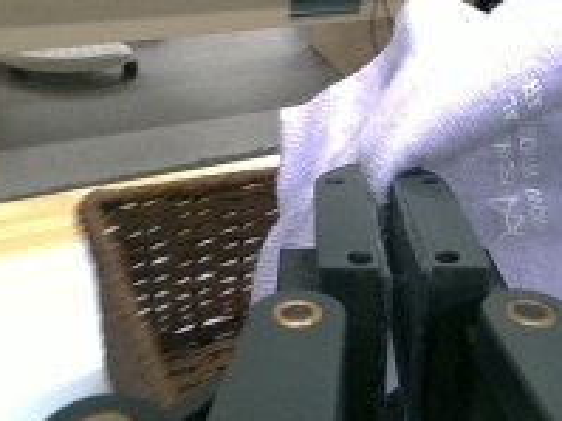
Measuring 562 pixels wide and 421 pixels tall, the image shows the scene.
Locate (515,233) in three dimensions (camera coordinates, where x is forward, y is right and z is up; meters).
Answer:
(0.131, 0.051, -0.005)

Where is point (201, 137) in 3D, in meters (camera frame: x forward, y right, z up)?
(1.754, -0.223, 0.210)

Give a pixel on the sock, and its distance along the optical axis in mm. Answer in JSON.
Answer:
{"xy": [501, 108], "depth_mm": 109}

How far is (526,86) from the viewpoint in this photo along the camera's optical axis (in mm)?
109

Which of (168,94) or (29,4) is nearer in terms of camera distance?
(29,4)

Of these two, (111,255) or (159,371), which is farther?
(111,255)

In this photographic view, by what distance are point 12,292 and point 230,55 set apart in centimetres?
189.9

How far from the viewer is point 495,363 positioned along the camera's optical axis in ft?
0.217

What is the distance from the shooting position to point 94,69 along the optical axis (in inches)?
76.39

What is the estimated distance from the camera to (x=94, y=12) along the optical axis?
1.411 meters

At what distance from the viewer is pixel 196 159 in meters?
1.664

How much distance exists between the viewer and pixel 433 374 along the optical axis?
3.24 inches

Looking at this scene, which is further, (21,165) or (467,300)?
(21,165)

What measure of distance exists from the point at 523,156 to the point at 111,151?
1.642 m

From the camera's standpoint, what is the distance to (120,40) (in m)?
1.475

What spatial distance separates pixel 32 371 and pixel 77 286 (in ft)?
0.230

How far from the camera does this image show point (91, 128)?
176.0 centimetres

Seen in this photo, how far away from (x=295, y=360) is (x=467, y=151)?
0.224 feet
